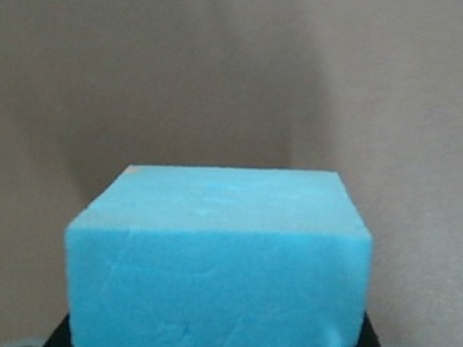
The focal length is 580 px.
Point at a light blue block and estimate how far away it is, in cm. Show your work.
Pixel: (217, 278)
Endpoints: (71, 314), (363, 314)
Apparent size = 363 - 71 = 292 px
Real size ≈ 5.8 cm
Depth = focal length * real size / apparent size = 580 * 5.8 / 292 = 11.5 cm
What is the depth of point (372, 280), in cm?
21.3
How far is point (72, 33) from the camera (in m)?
0.21
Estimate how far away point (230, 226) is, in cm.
11.3
